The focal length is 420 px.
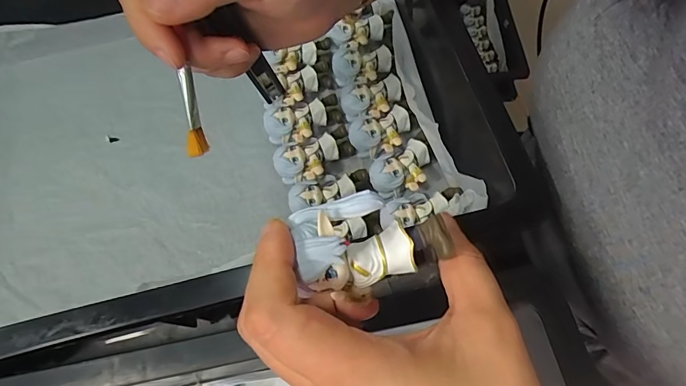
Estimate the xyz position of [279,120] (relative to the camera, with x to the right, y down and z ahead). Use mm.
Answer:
(-51, -58, 338)

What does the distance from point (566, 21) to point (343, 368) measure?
9.55 inches

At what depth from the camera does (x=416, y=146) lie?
0.33 metres

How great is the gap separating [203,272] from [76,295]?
0.303 feet

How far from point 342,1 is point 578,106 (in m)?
0.14

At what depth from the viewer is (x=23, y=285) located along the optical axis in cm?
31.3

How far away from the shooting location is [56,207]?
0.34m

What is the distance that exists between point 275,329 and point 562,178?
0.651 feet

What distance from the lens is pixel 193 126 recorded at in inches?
7.81

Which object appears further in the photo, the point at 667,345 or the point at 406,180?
the point at 406,180

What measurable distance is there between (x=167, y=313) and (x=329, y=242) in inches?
4.87

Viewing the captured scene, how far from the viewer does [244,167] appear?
1.166 feet

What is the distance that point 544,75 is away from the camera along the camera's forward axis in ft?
0.84

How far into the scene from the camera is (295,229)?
156 mm

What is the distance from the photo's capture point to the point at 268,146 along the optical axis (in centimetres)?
36.0

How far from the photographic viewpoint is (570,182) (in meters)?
0.24

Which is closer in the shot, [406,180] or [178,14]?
[178,14]

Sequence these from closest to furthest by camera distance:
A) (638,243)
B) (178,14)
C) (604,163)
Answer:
(178,14) < (638,243) < (604,163)

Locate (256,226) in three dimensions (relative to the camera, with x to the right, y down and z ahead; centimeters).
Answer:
(-6.7, 2.7, 33.0)

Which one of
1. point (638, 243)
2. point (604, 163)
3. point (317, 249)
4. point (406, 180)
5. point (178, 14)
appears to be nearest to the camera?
point (317, 249)

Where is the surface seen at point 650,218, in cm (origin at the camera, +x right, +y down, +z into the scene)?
(14.7, 1.2, 20.1)

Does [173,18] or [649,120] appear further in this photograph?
[649,120]

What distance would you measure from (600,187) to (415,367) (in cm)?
15.7
